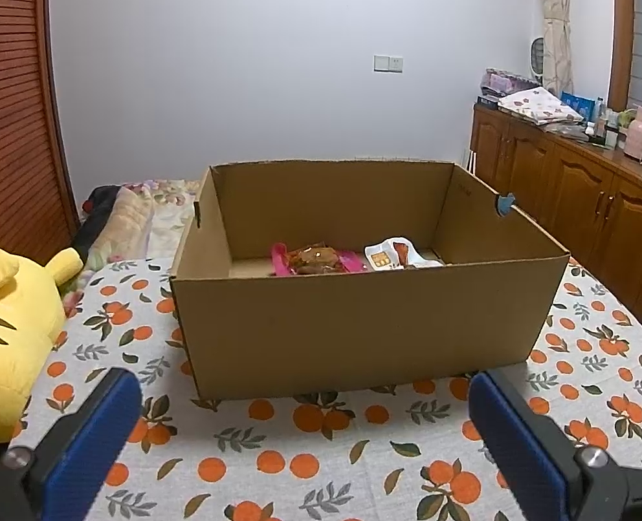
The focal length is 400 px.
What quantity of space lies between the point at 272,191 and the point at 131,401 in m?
0.39

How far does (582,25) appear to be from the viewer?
155.5 cm

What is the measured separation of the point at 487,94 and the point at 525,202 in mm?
739

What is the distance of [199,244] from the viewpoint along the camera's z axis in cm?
32.7

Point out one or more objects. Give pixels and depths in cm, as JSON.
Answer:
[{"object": "cardboard box", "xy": [362, 328], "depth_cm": 28.0}, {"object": "pink-edged packet", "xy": [317, 260], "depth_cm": 44.3}, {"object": "orange-print cover", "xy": [285, 509], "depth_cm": 22.7}, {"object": "white packet", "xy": [398, 256], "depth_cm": 43.0}]

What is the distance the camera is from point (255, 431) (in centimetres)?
28.3

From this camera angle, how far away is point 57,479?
56 mm

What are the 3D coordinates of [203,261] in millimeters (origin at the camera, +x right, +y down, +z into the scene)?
(-102, 1, 336)

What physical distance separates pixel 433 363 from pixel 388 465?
9.8cm

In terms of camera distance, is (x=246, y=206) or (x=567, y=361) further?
(x=246, y=206)

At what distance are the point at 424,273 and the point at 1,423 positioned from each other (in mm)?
530

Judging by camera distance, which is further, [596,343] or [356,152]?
[356,152]

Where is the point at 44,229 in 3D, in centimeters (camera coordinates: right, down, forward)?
(-83.0, -9.4, 98.7)

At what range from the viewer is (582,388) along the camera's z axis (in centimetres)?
31.3

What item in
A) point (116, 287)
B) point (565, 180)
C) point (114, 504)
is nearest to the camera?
point (114, 504)

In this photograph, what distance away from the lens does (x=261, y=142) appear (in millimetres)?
2158

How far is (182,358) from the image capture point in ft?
1.14

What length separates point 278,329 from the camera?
0.27m
